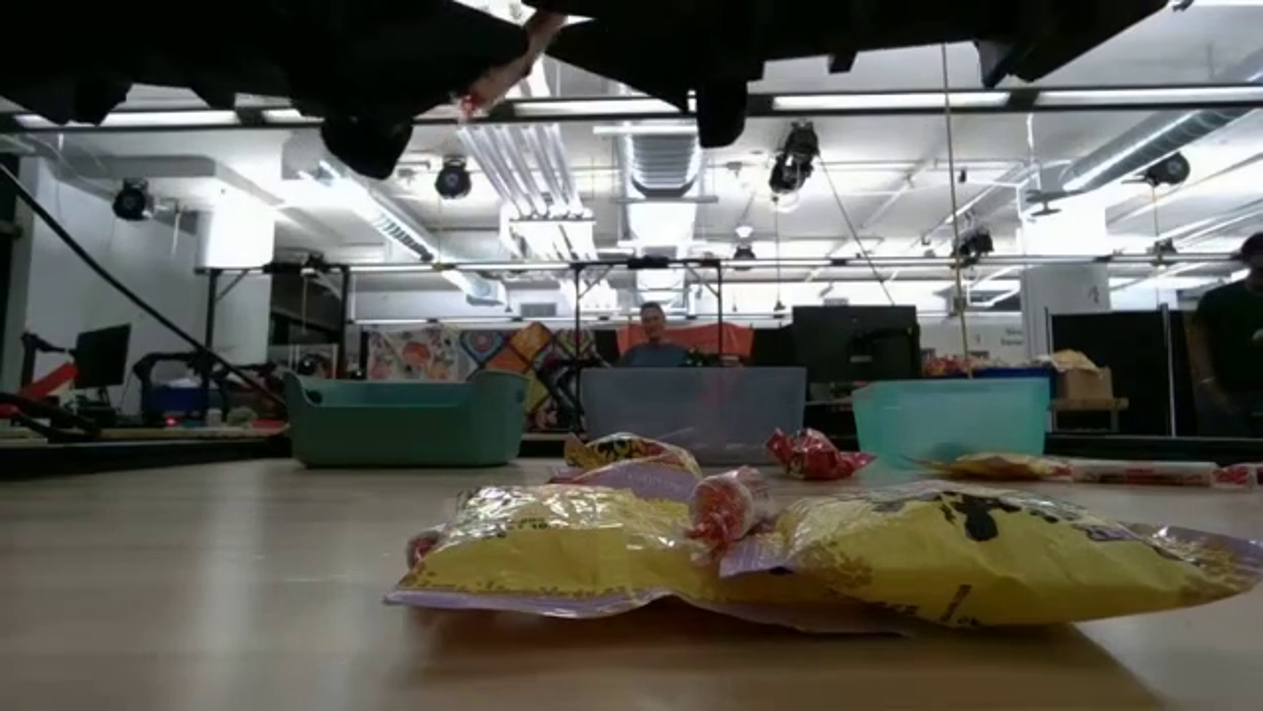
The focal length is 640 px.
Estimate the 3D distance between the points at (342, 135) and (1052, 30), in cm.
33.4
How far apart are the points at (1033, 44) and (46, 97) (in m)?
0.41
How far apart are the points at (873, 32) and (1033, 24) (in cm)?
6.1
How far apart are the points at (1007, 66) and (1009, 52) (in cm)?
0.7
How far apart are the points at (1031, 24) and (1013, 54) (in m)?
0.01
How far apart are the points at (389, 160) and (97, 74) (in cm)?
12.2
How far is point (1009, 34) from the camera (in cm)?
26.8
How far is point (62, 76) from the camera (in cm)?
28.3
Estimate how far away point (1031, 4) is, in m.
0.26
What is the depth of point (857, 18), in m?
0.27
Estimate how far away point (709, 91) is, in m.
0.37
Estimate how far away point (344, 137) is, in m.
0.34
